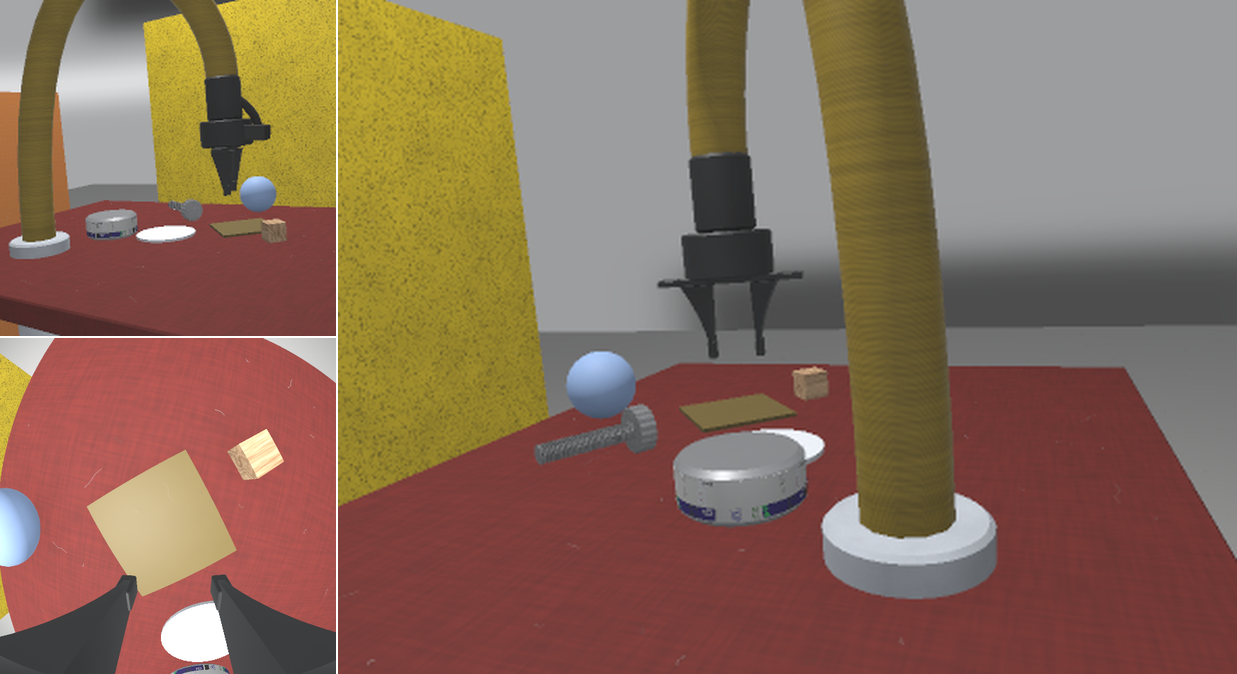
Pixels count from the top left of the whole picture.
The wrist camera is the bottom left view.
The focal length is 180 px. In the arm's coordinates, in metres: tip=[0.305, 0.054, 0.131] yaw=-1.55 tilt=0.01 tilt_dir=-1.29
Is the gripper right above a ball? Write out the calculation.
Ball: pixel (6, 527)
Going straight down, the gripper lands at: (172, 549)
Error right in the picture ≈ -0.116 m
Error up in the picture ≈ 0.024 m
Picture right, in the arm's axes = (cos(yaw), sin(yaw)) = (cos(-1.55), sin(-1.55)) = (0.021, -1.000)
Picture up, in the arm's axes = (-sin(yaw), cos(yaw)) = (1.000, 0.021)
Move = error right × picture right + error up × picture up = -0.116 × (0.021, -1.000) + 0.024 × (1.000, 0.021) = (0.022, 0.117) m
Goal = tip + move = (0.305, 0.054) + (0.022, 0.117) = (0.327, 0.171) m
Distance to move = √(0.022² + 0.117²) = 0.119 m
Lined up (within 0.02 m)? 0.119 ≥ 0.02, so no
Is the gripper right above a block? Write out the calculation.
Block: pixel (255, 455)
Going straight down, the gripper lands at: (172, 549)
Error right in the picture ≈ 0.055 m
Error up in the picture ≈ 0.070 m
Picture right, in the arm's axes = (cos(yaw), sin(yaw)) = (cos(-1.55), sin(-1.55)) = (0.021, -1.000)
Picture up, in the arm's axes = (-sin(yaw), cos(yaw)) = (1.000, 0.021)
Move = error right × picture right + error up × picture up = 0.055 × (0.021, -1.000) + 0.070 × (1.000, 0.021) = (0.071, -0.054) m
Goal = tip + move = (0.305, 0.054) + (0.071, -0.054) = (0.376, 0.000) m
Distance to move = √(0.071² + (-0.054)²) = 0.089 m
Lined up (within 0.02 m)? 0.089 ≥ 0.02, so no
